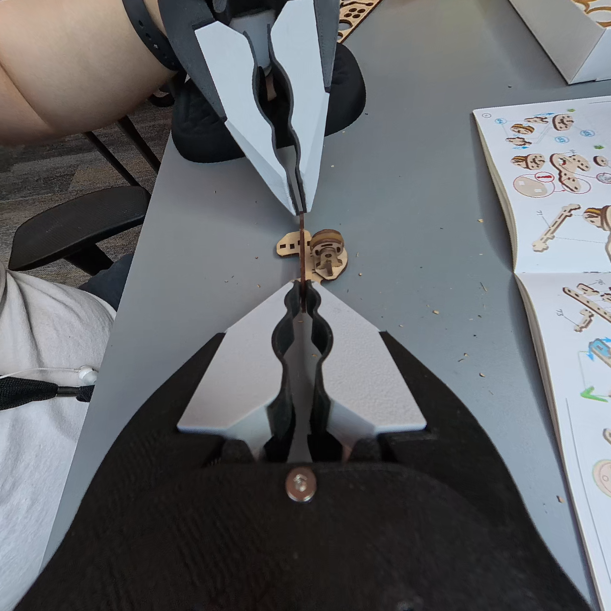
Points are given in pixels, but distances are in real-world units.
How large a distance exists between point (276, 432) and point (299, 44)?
18.6 centimetres

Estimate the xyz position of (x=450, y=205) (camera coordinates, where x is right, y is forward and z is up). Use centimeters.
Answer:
(10.2, 18.0, 7.0)

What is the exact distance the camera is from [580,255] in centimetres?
14.7

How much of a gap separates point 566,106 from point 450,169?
10.3 cm

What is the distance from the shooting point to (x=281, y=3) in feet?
0.44

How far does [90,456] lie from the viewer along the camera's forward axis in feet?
0.49

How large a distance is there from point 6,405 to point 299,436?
0.21 m

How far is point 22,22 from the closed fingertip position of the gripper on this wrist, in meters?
0.33

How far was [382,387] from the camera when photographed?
0.07 meters

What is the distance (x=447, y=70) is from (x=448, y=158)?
11.2 centimetres

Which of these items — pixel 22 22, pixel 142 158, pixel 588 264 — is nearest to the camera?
pixel 588 264

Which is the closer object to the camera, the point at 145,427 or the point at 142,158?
the point at 145,427

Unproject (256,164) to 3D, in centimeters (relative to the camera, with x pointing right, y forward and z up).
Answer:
(-3.0, 15.7, 8.6)

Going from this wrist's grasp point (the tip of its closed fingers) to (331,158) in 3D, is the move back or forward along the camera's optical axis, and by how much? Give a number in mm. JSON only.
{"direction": "forward", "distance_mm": 62}

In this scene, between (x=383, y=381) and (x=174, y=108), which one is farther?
(x=174, y=108)

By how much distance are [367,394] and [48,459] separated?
0.27m

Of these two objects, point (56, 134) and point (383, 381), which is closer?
point (383, 381)

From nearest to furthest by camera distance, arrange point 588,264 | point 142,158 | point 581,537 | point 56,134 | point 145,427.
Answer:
point 145,427 → point 581,537 → point 588,264 → point 56,134 → point 142,158

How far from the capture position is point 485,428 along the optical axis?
127mm

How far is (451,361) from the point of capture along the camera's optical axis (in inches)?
5.55

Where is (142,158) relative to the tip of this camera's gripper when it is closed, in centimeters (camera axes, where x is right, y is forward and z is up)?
(-92.1, 129.7, 81.8)

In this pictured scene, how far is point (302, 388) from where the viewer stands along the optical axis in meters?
0.15

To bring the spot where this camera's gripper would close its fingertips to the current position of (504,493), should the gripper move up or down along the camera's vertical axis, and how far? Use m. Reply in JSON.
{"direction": "down", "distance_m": 0.051}

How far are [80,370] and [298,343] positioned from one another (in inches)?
8.40

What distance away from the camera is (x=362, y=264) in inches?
6.80

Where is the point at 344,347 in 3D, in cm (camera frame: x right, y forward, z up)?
(1.3, 8.9, -1.5)

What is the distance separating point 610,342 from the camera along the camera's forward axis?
127 mm
